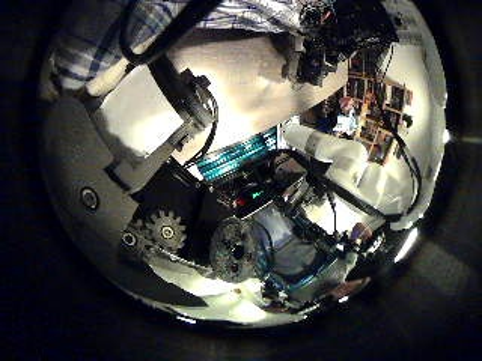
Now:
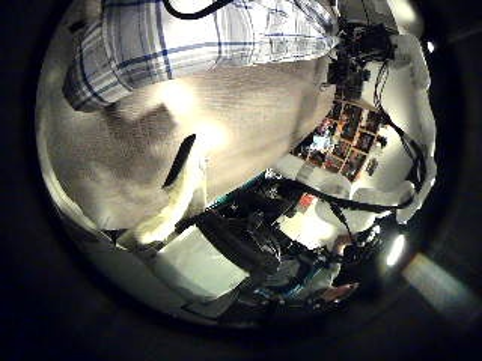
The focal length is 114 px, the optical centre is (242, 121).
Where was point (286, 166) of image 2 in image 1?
[296, 134]
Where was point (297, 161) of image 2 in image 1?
[307, 129]
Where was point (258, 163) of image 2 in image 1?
[254, 118]
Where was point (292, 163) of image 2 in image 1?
[302, 131]
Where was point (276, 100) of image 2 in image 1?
[259, 61]
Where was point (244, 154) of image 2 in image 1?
[236, 106]
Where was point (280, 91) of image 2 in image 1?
[262, 53]
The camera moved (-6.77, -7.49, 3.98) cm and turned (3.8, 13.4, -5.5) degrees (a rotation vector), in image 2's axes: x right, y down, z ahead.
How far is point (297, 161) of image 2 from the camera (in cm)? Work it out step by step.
In image 1: (307, 129)
Lens distortion: too large to triangulate
Depth by eye: about 38.9 cm
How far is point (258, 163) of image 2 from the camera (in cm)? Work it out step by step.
In image 1: (254, 118)
Lens distortion: small
Without the rotation = (254, 118) rotated by (-3.8, -13.4, 5.5) degrees = (227, 125)
Shift in y = 125 - 163 = -38 px
Pixels from centre = 125 - 121 = 4 px
Depth = (focal length * move down - pixels from centre * move ahead) / shift = (114 * (-7.49) - 4 * 3.98) / (-38) = (-853.86 - 15.92) / (-38) = -869.78 / (-38) = 22.9 cm
